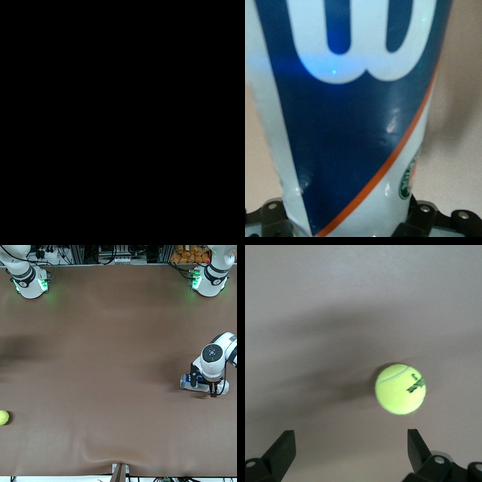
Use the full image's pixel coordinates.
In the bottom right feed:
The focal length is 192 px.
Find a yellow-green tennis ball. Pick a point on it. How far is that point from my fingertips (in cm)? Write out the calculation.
Where the fingertips would meet: at (351, 433), depth ~ 16.4 cm
Yellow-green tennis ball: at (401, 388), depth ~ 25.1 cm
Ahead = object depth - fingertip depth = 25.1 - 16.4 = 8.7 cm
Right of the fingertips ~ 5.9 cm
Down from the fingertips ~ -2.8 cm
Total distance = sqrt(ahead**2 + right**2 + down**2) = sqrt(8.7**2 + 5.9**2 + (-2.8)**2) = 10.9 cm
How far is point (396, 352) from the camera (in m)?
0.29
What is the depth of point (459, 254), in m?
0.24
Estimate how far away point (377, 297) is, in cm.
25.8
